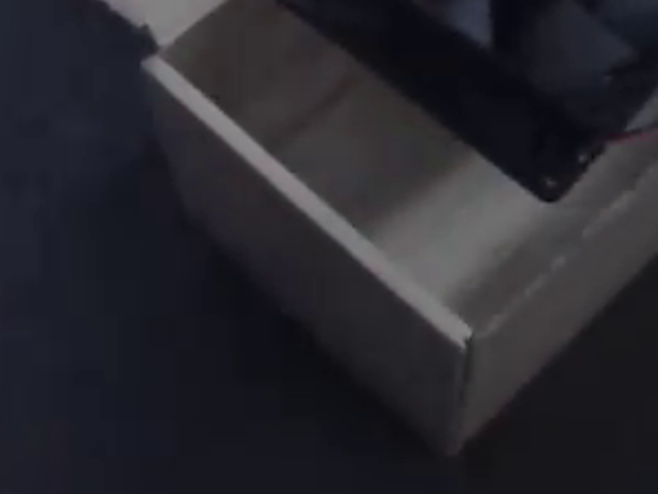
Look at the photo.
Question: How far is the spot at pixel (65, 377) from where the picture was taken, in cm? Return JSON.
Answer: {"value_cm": 39.3}

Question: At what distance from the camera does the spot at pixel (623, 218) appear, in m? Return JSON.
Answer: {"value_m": 0.322}

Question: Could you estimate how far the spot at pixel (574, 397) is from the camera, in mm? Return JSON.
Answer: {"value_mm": 381}

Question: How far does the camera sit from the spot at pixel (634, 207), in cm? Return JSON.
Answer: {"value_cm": 32.3}

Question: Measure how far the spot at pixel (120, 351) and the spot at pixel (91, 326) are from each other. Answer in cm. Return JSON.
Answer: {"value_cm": 1.4}

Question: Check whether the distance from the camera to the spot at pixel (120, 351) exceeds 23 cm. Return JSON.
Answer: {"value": true}

